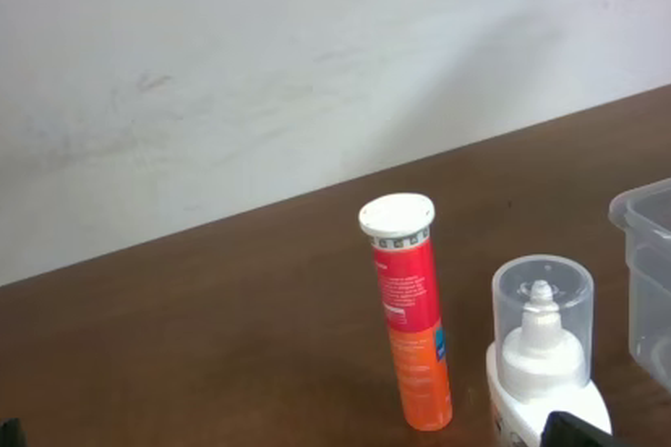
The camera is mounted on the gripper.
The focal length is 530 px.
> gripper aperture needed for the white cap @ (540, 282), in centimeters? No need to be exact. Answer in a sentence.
The real-world width of the white cap @ (540, 282) is close to 3 cm.
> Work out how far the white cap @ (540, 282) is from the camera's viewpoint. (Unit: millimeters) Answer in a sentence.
The white cap @ (540, 282) lies at roughly 167 mm from the camera.
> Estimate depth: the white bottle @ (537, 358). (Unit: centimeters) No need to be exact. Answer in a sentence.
In camera coordinates, the white bottle @ (537, 358) has a depth of 18 cm.
